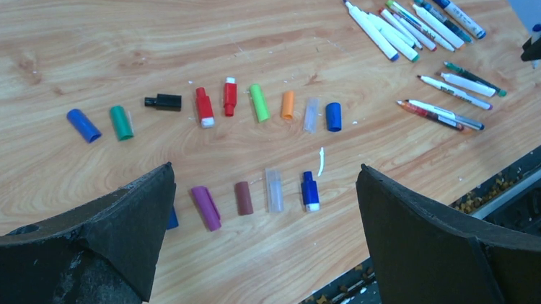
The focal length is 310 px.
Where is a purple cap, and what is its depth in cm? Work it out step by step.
Location: (203, 198)
Opposite edges: (198, 187), (216, 228)
Apparent size = sqrt((216 - 198)^2 + (228 - 187)^2) = 45 px
Physical size ≈ 4.0 cm
Distance = focal length * physical size / apparent size = 310 * 4.0 / 45 = 27.6 cm
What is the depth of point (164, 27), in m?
0.330
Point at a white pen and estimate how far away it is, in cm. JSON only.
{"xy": [358, 16], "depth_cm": 42.6}
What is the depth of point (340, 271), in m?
0.305
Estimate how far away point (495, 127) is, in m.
0.459
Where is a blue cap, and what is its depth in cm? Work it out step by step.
Location: (332, 108)
Opposite edges: (333, 102), (333, 131)
Apparent size = 131 - 102 = 29 px
Physical size ≈ 3.4 cm
Distance = focal length * physical size / apparent size = 310 * 3.4 / 29 = 36.3 cm
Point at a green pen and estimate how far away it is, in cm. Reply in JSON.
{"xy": [451, 66], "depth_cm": 46.3}
